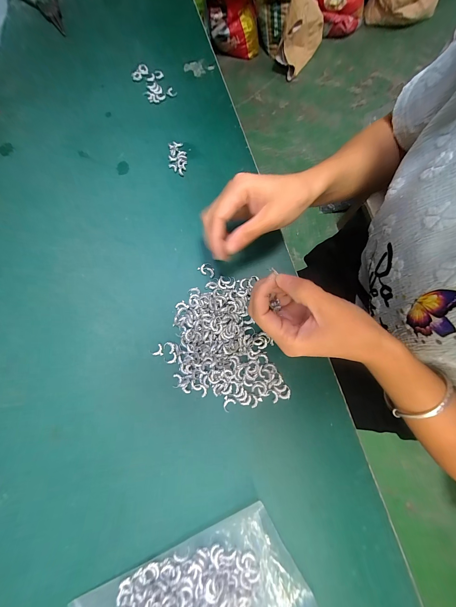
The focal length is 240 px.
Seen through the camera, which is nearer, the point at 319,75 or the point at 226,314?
the point at 226,314

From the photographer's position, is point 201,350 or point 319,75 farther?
point 319,75

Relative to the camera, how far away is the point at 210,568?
22.3 centimetres

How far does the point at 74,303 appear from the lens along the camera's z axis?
0.942ft

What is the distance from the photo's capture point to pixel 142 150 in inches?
13.41

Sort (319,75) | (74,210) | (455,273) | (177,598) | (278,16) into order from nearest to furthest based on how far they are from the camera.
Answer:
1. (455,273)
2. (177,598)
3. (74,210)
4. (278,16)
5. (319,75)

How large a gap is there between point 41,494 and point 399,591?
0.357 metres

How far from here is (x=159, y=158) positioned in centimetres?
33.6

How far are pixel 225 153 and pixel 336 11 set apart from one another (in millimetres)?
1835

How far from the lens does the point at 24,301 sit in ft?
0.948

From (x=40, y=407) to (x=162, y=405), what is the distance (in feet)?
0.436

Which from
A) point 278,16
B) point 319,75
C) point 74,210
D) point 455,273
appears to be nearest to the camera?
point 455,273

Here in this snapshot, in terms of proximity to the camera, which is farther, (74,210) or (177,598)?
(74,210)

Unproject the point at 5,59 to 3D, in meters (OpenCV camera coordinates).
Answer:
(-0.364, -0.399, 0.386)

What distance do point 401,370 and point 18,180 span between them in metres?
0.515

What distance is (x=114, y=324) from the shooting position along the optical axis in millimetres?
281

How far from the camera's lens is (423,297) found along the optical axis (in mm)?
201

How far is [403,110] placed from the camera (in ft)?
0.905

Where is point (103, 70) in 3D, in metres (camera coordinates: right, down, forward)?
(-0.197, -0.369, 0.373)

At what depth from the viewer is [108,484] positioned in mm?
243

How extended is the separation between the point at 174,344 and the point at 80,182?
27.0 centimetres

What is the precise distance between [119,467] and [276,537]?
17.1cm

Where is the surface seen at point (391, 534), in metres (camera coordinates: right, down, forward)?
(0.161, 0.227, 0.232)
